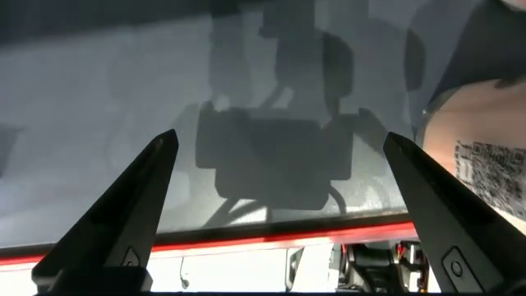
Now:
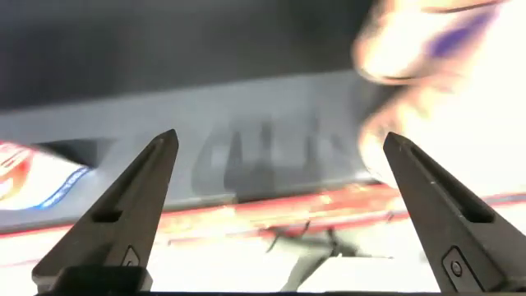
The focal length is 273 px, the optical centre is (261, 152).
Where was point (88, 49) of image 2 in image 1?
out of view
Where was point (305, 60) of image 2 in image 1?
out of view
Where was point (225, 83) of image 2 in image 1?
[190, 20]
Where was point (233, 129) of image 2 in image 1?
[210, 123]
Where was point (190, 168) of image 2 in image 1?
hidden
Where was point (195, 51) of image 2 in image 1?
out of view
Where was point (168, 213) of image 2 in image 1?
hidden
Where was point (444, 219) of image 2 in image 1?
on the gripper
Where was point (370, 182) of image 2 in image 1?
hidden
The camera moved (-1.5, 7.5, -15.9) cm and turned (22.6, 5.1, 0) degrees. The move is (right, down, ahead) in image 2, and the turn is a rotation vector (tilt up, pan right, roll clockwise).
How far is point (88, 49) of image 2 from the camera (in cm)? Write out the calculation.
In image 1: out of view, so can't triangulate
Depth ≈ 35.3 cm
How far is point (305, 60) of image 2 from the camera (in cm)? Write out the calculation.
In image 1: out of view, so can't triangulate
Depth ≈ 35.0 cm
